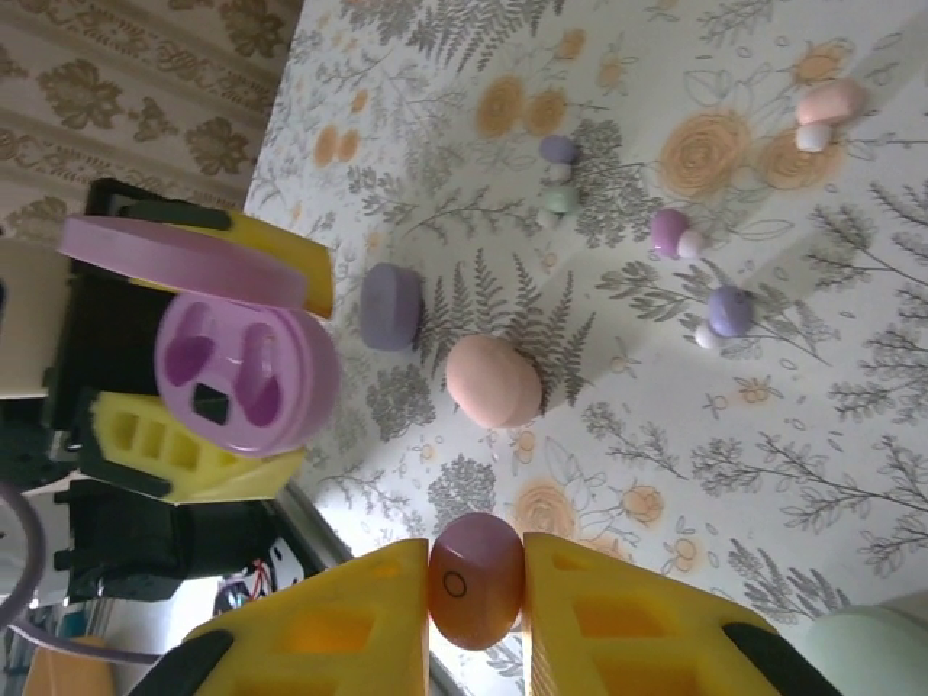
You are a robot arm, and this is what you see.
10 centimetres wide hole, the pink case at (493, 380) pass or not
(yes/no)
Yes.
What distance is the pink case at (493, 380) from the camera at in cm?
29 centimetres.
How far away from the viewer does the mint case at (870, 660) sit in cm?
17 centimetres.
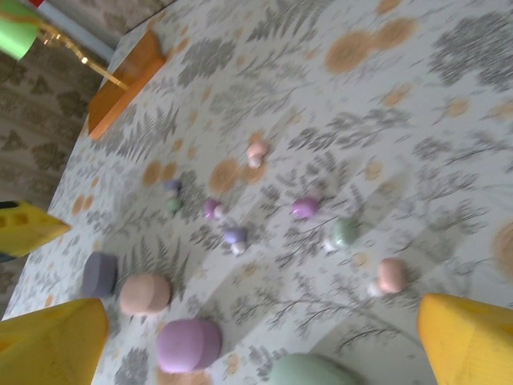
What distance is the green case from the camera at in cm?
19 centimetres.
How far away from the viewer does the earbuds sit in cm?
24 centimetres.
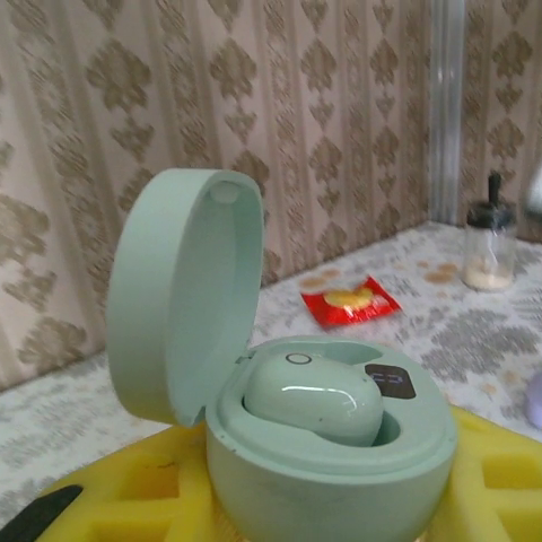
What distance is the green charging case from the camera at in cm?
5 centimetres.
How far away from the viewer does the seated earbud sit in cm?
6 centimetres.
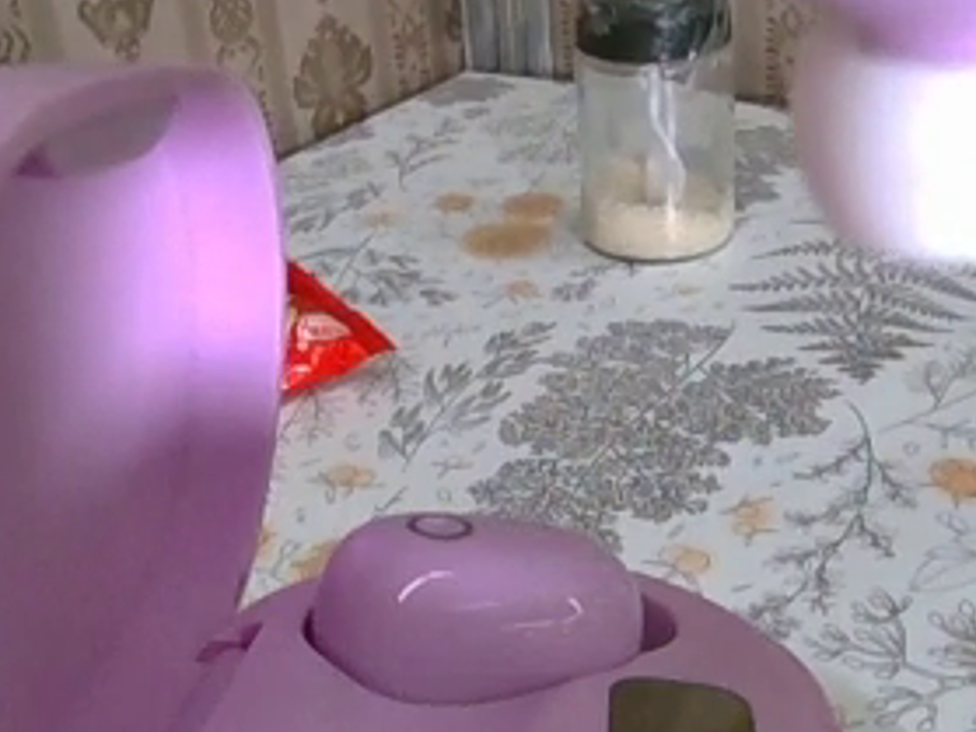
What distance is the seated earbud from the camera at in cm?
8 centimetres.
